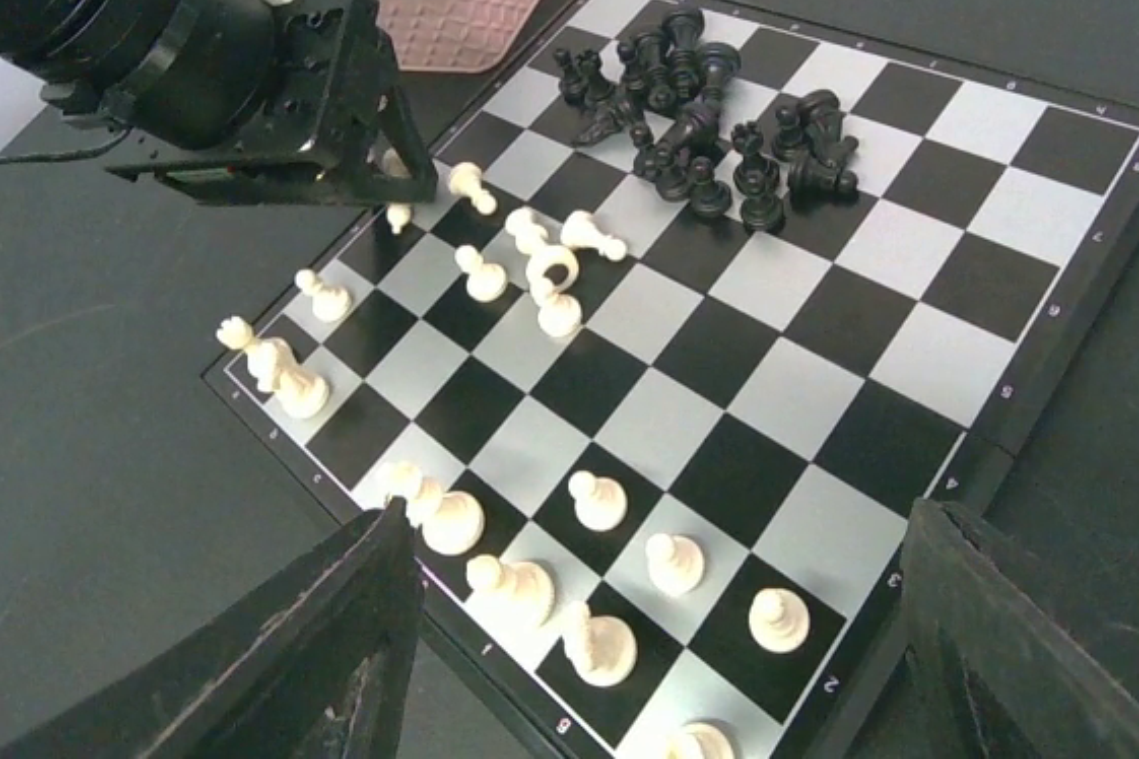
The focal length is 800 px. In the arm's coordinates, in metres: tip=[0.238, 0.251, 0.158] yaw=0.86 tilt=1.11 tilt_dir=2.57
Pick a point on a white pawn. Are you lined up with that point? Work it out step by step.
White pawn: pixel (597, 496)
Spot straight below the gripper: (797, 713)
Gap right in the image ≈ -0.052 m
Gap up in the image ≈ 0.058 m
Image right, in the arm's axes = (cos(yaw), sin(yaw)) = (cos(0.86), sin(0.86)) = (0.652, 0.758)
Image up, in the arm's axes = (-sin(yaw), cos(yaw)) = (-0.758, 0.652)
Move = gap right × image right + gap up × image up = -0.052 × (0.652, 0.758) + 0.058 × (-0.758, 0.652) = (-0.078, -0.002) m
Goal = tip + move = (0.238, 0.251) + (-0.078, -0.002) = (0.160, 0.249) m
Length of the move = √((-0.078)² + (-0.002)²) = 0.078 m
Lined up (within 0.02 m)? 0.078 ≥ 0.02, so no
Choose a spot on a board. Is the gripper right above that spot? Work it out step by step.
Board: pixel (859, 362)
Spot straight below the gripper: (797, 713)
Gap right in the image ≈ 0.030 m
Gap up in the image ≈ 0.097 m
Image right, in the arm's axes = (cos(yaw), sin(yaw)) = (cos(0.86), sin(0.86)) = (0.652, 0.758)
Image up, in the arm's axes = (-sin(yaw), cos(yaw)) = (-0.758, 0.652)
Move = gap right × image right + gap up × image up = 0.030 × (0.652, 0.758) + 0.097 × (-0.758, 0.652) = (-0.054, 0.086) m
Goal = tip + move = (0.238, 0.251) + (-0.054, 0.086) = (0.184, 0.337) m
Length of the move = √((-0.054)² + 0.086²) = 0.102 m
Lined up (within 0.02 m)? 0.102 ≥ 0.02, so no
